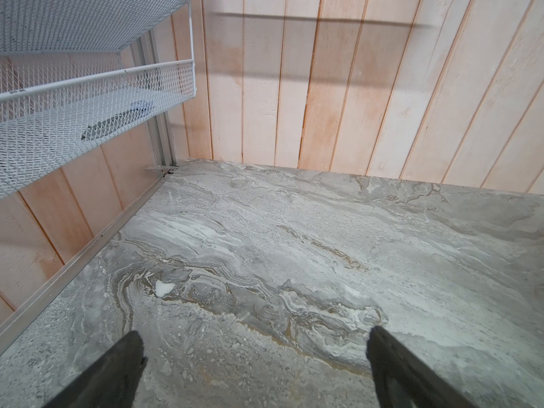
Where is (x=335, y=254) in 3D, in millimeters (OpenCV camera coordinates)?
(78, 60, 294)

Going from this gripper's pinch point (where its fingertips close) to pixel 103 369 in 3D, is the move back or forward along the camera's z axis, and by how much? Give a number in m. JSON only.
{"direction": "back", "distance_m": 0.025}

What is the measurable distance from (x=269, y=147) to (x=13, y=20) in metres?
0.368

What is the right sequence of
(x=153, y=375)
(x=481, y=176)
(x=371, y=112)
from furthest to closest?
(x=481, y=176), (x=371, y=112), (x=153, y=375)

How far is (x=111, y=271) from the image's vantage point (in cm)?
24.5

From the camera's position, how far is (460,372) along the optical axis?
0.650 feet

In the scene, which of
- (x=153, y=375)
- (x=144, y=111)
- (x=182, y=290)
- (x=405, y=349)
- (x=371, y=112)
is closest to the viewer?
(x=405, y=349)

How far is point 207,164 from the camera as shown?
1.538ft

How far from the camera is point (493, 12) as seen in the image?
35.7 centimetres

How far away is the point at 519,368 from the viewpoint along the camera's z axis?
0.675 feet

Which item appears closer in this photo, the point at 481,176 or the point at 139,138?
the point at 139,138

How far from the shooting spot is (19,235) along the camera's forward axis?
0.237m

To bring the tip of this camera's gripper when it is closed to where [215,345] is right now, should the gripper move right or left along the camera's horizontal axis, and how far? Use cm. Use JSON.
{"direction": "left", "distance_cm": 4.2}

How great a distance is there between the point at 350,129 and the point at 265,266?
309mm

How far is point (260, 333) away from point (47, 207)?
298mm

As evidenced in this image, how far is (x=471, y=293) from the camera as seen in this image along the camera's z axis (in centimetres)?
26.3

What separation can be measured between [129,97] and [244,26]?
24.3 centimetres

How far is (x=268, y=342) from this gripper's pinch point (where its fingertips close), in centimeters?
12.5

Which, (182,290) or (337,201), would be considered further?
(337,201)

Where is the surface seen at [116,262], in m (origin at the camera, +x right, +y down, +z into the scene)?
(-0.184, 0.065, 0.254)

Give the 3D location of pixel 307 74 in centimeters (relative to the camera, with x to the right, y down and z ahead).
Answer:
(6.1, -21.2, 41.3)

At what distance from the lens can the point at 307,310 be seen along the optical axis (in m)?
0.229

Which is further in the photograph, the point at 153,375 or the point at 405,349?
the point at 153,375

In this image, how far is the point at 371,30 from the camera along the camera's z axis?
37.9 cm

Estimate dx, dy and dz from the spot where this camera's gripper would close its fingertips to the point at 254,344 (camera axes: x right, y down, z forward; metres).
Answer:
(-0.008, 0.063, 0.107)

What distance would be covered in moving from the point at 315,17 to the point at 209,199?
1.045 ft

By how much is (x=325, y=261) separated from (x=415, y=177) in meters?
0.317
